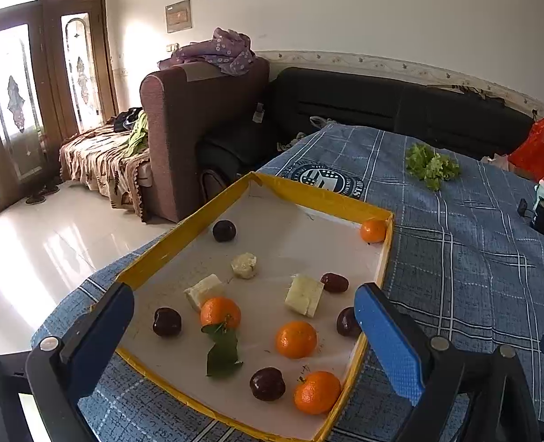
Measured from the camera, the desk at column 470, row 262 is 32 centimeters away.
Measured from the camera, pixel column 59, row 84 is 198 centimeters away.
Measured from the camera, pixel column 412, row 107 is 132 centimeters away.
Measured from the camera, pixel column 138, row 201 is 160 centimeters away.
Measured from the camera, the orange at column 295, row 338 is 22 centimeters away.
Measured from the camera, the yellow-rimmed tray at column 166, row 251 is 30 centimeters away.
